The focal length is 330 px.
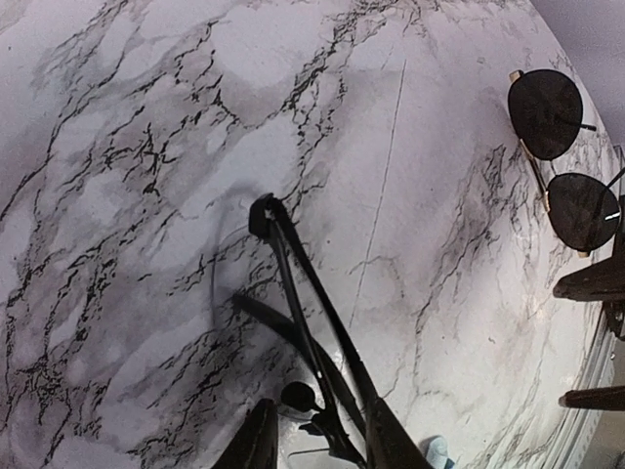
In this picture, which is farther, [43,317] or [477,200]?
[477,200]

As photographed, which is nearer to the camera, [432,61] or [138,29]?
[138,29]

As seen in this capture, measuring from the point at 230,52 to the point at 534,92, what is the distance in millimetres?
193

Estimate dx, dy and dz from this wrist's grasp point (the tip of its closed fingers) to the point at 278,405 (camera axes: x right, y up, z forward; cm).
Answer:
(-1.5, -0.6, 1.7)

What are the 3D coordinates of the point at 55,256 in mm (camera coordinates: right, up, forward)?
(-86, -5, 84)

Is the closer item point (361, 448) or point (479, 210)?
point (361, 448)

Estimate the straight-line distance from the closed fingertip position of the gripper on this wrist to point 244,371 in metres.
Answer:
0.03

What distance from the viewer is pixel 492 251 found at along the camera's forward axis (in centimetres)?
16.6

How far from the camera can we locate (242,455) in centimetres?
6.2

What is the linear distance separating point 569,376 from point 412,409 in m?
0.18

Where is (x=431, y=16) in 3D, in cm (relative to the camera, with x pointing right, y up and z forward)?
(7.5, 15.0, 17.6)

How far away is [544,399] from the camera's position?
0.18 m

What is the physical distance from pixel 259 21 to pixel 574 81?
1.304 feet

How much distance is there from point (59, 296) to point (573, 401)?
16.5 cm

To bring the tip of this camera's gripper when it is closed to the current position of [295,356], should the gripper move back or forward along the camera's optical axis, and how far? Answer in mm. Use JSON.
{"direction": "forward", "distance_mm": 22}

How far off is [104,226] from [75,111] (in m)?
0.04

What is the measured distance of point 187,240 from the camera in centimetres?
10.4

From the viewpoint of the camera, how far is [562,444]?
204mm

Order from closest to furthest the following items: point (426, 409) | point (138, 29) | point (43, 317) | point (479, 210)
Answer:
point (43, 317), point (138, 29), point (426, 409), point (479, 210)

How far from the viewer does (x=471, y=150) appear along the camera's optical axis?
16.9 centimetres

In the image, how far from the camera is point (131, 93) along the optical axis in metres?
0.10

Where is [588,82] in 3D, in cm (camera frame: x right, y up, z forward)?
(36.7, 21.6, 30.8)

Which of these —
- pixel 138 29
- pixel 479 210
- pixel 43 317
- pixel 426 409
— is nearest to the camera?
pixel 43 317

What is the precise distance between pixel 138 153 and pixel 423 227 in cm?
12.2

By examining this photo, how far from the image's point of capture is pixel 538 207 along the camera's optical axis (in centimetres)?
19.6

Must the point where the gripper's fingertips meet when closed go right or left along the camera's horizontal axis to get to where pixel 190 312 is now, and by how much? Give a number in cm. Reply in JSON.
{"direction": "left", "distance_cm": 4.3}

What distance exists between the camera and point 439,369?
0.14 metres
